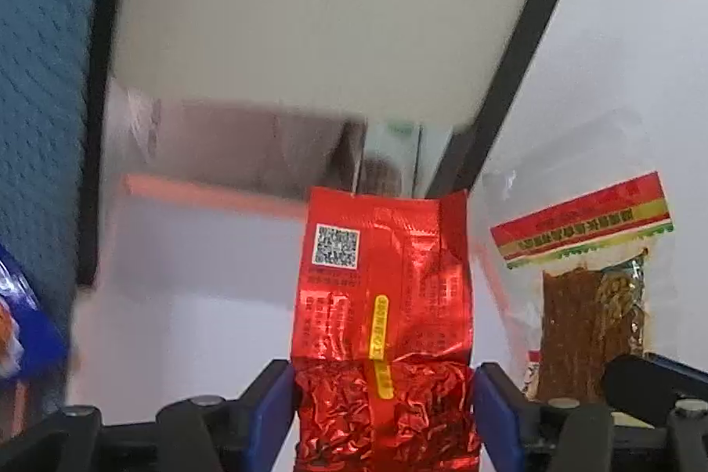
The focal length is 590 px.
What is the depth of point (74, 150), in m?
0.347
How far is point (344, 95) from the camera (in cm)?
44.2
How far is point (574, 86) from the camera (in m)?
0.659
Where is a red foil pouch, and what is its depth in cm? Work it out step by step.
Pixel: (384, 307)
Edge pixels: (291, 350), (470, 350)
Size in the image = 470 - 291 = 179 px
Physical size ≈ 5.0 cm
Depth = focal length × physical size / size in the image = 590 × 5.0 / 179 = 16.5 cm
